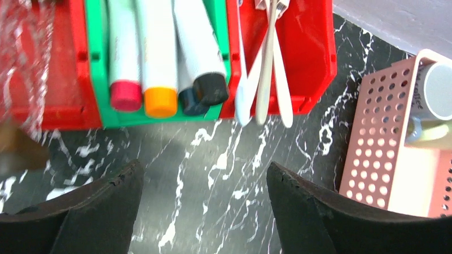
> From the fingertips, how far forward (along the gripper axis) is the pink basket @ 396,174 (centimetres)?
6.1 centimetres
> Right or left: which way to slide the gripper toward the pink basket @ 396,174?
Right
